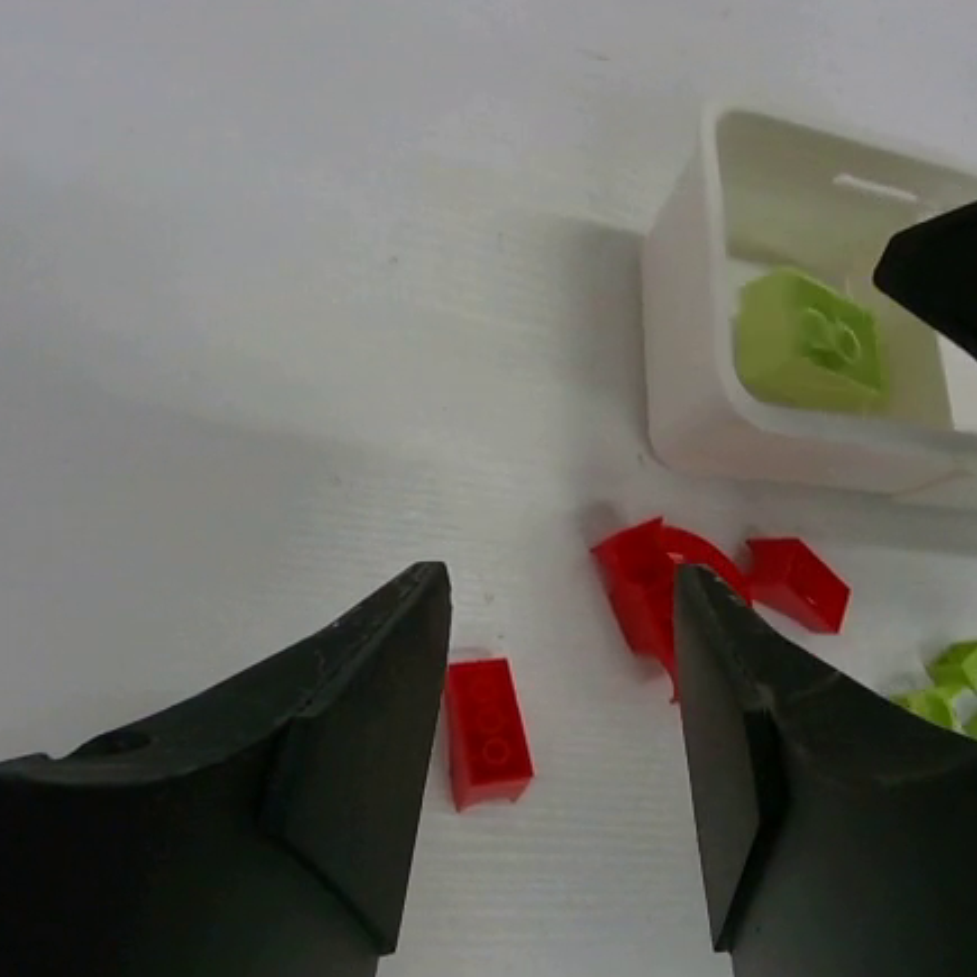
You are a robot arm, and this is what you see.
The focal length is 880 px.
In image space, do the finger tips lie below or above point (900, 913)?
above
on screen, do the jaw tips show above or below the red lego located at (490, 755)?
above
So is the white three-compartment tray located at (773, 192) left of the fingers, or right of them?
right
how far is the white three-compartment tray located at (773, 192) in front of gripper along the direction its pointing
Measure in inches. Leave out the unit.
6
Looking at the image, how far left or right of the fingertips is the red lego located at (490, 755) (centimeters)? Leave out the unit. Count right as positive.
-2
